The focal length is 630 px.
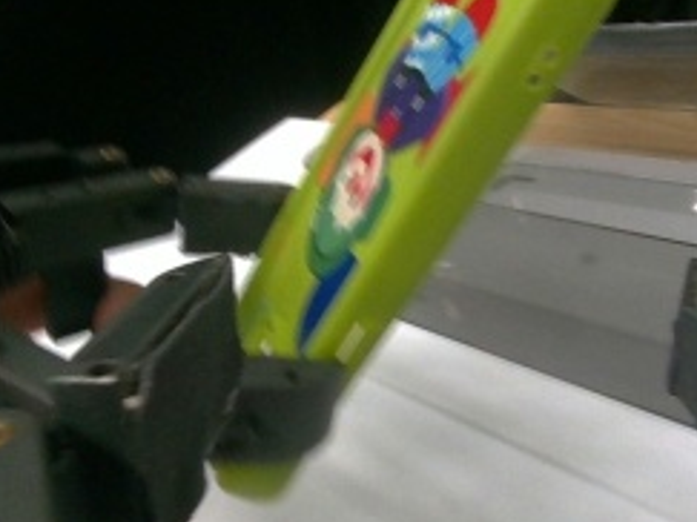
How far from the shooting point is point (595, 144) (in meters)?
0.425

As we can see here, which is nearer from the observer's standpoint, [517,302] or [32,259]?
[32,259]

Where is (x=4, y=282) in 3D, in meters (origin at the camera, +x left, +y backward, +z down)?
(0.085, -0.161, 0.005)

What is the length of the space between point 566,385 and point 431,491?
7.9 cm

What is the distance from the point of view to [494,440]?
272mm

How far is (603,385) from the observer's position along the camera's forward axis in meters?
0.263

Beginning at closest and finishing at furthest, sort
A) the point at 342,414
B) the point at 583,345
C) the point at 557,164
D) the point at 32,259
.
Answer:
the point at 32,259
the point at 583,345
the point at 342,414
the point at 557,164

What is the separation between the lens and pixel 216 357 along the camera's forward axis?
0.084 metres

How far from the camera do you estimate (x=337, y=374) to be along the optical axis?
125 millimetres

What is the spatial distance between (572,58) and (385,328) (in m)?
0.062

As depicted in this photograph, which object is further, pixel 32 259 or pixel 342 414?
pixel 342 414

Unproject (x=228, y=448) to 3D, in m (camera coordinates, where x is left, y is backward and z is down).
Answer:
(0.024, -0.125, 0.037)

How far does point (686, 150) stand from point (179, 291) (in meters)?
0.384

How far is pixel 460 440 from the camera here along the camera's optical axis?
27.8 centimetres

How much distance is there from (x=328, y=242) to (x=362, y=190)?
0.016 metres

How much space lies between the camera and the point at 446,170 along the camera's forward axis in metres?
0.115

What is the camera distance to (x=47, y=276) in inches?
6.90

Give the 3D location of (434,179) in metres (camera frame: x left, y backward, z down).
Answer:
(-0.016, -0.116, -0.015)

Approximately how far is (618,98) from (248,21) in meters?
0.813

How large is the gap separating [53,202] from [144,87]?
85.4 cm

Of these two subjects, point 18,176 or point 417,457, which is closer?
point 18,176

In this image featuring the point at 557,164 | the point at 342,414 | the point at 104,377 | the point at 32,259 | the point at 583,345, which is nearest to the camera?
the point at 104,377

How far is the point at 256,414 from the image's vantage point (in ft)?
0.398
